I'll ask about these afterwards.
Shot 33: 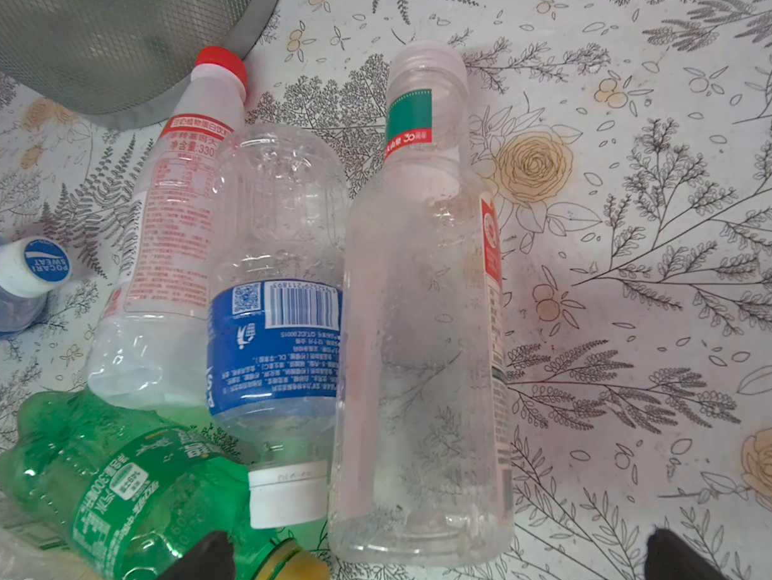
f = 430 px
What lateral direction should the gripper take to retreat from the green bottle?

right

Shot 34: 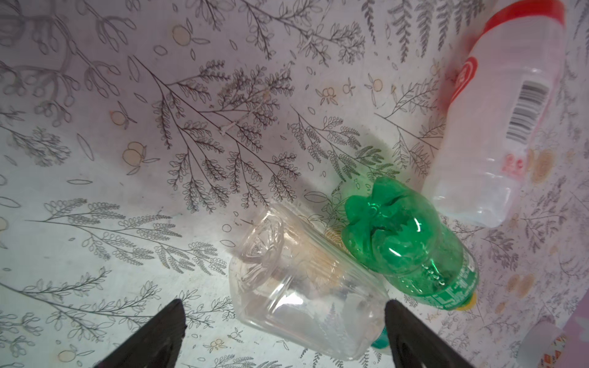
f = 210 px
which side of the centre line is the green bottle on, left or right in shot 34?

right

